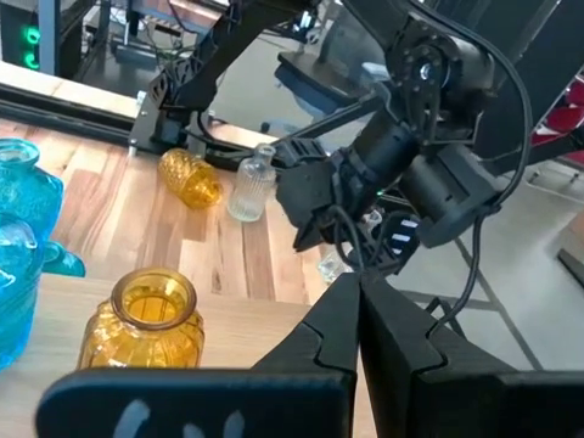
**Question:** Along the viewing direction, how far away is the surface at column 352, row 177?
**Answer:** Around 14.6 inches.

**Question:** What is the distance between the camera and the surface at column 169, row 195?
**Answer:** Around 25.5 inches.

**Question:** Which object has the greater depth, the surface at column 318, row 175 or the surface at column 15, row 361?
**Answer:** The surface at column 318, row 175.

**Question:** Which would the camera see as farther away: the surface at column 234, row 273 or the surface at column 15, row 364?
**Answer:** The surface at column 234, row 273.

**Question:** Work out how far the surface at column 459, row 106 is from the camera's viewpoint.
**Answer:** Around 12.2 inches.

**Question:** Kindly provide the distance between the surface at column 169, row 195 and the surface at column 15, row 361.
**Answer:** Around 16.5 inches.

